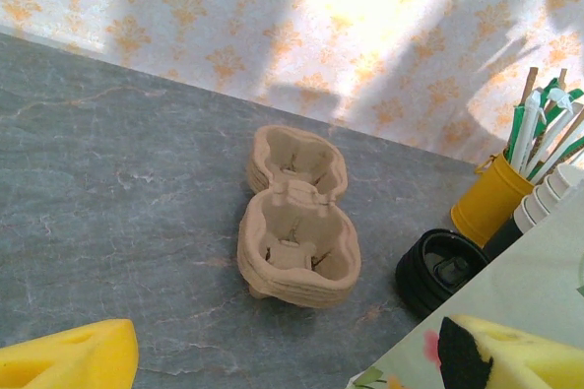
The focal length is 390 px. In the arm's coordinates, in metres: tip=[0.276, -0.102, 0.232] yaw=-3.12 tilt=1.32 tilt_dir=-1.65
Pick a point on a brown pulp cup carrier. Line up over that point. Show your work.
Brown pulp cup carrier: at (295, 218)
Going straight down, the gripper lands: below the image
Offset right in the image ≈ 0.074 m
Offset up in the image ≈ 0.217 m
Image right, in the arm's axes = (cos(yaw), sin(yaw)) = (cos(-3.12), sin(-3.12)) = (-1.000, -0.022)
Image up, in the arm's axes = (-sin(yaw), cos(yaw)) = (0.022, -1.000)
Move = offset right × image right + offset up × image up = 0.074 × (-1.000, -0.022) + 0.217 × (0.022, -1.000) = (-0.069, -0.219) m
New position = tip + move = (0.276, -0.102) + (-0.069, -0.219) = (0.207, -0.321) m
Length of the move = √((-0.069)² + (-0.219)²) = 0.230 m
Already lined up (within 0.02 m)? 0.230 ≥ 0.02, so no
